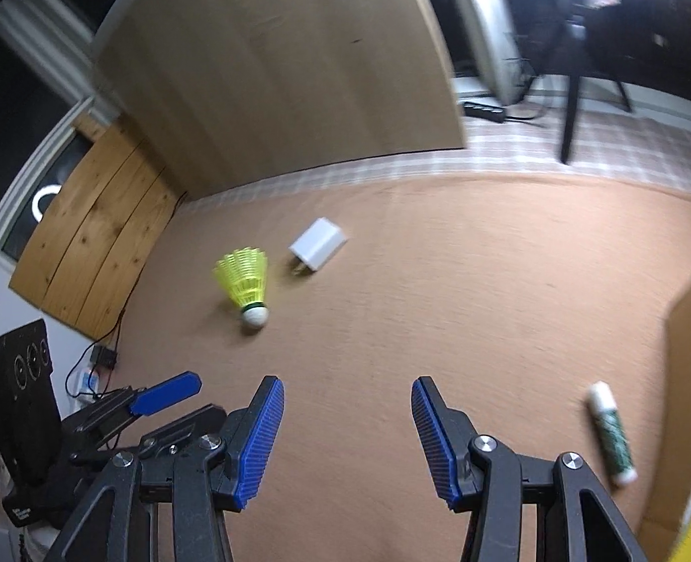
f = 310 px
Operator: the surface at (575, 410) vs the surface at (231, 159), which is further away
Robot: The surface at (231, 159).
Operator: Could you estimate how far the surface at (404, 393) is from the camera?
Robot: 21.3 centimetres.
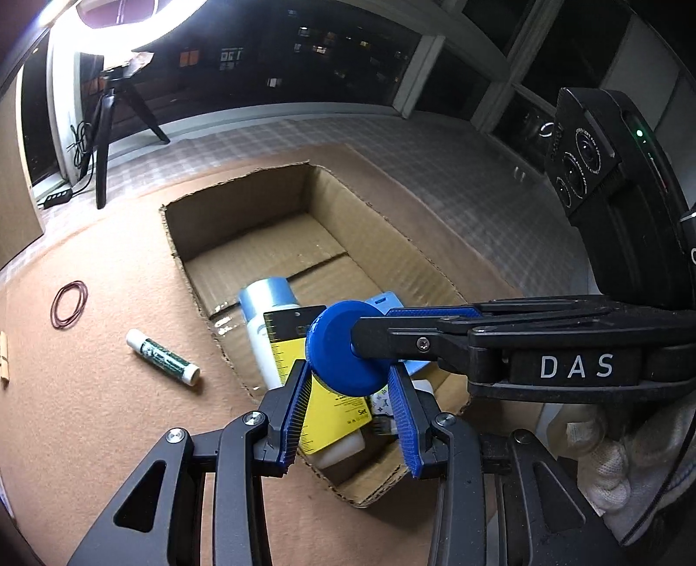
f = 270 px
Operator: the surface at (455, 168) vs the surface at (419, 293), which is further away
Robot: The surface at (455, 168).
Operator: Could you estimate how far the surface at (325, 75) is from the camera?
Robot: 48.7 centimetres.
